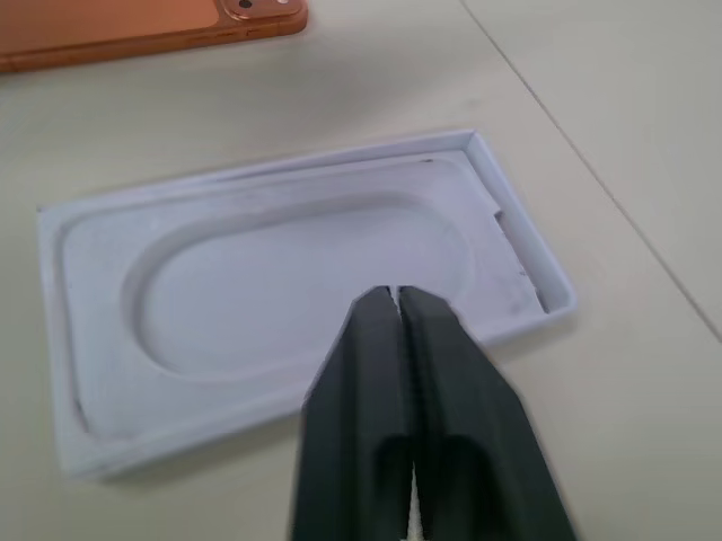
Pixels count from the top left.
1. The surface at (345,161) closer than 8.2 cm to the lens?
nope
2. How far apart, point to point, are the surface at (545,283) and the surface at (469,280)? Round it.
approx 4 cm
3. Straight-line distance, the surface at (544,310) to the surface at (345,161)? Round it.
I'd say 10 cm.
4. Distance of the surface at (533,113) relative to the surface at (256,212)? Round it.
Roughly 17 cm in a straight line.
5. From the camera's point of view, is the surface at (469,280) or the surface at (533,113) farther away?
That would be the surface at (533,113).
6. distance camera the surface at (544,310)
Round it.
Its depth is about 17 cm.
